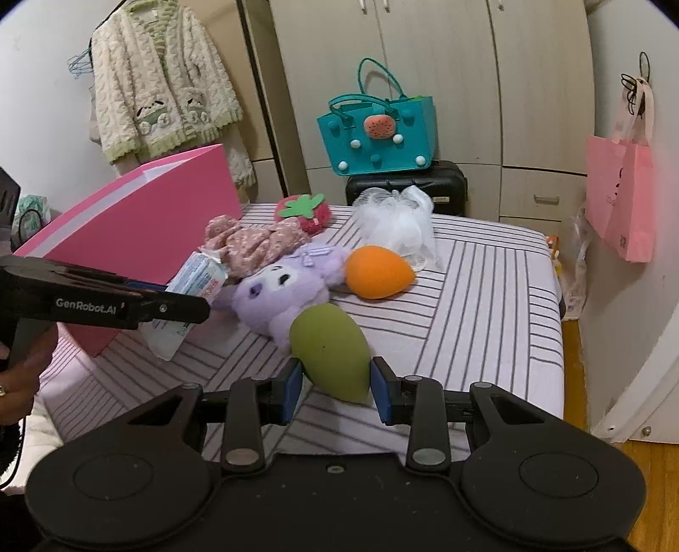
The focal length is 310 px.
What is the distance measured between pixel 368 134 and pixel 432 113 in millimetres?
247

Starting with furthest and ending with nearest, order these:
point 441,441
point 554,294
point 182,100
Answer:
1. point 182,100
2. point 554,294
3. point 441,441

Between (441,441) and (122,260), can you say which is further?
(122,260)

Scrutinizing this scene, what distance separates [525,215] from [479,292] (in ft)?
3.196

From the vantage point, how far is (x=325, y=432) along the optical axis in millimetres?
161

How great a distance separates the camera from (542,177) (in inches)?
33.56

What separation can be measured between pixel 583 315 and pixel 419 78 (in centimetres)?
100.7

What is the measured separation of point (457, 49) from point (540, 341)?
96.0cm

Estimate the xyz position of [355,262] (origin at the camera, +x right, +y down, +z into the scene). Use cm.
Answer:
(1.6, -2.5, 23.3)

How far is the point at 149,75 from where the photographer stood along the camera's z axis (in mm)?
740

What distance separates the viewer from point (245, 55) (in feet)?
3.131

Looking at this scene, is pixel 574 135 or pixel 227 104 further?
pixel 227 104

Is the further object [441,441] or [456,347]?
[456,347]

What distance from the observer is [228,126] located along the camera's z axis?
3.643ft

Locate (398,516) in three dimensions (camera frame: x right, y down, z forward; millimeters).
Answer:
(11, 36, 42)

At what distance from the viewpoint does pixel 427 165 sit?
0.801 metres

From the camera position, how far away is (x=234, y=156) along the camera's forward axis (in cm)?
121.7

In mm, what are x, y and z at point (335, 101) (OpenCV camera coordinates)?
(2, -463, 654)

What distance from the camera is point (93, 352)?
0.237 meters

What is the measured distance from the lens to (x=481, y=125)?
2.714ft

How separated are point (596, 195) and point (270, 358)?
910 millimetres

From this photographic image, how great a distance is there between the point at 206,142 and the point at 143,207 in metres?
0.955

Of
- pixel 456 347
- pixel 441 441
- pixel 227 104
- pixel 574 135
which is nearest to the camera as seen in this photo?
pixel 441 441
